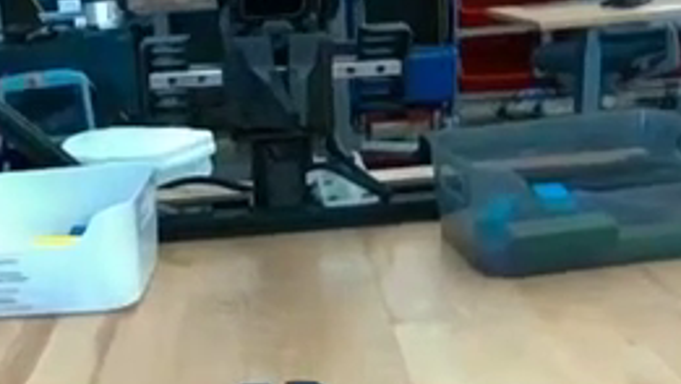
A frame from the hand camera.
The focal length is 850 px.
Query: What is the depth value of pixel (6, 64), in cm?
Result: Approximately 264.0 cm
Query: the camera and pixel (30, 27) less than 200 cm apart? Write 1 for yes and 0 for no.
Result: 0
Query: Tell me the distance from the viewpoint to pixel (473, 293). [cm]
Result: Approximately 60.5 cm
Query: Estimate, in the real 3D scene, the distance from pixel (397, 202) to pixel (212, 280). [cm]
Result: Approximately 19.4 cm
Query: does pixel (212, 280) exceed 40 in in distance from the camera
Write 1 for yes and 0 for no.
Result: 0
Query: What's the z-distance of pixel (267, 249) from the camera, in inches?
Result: Approximately 28.3 in
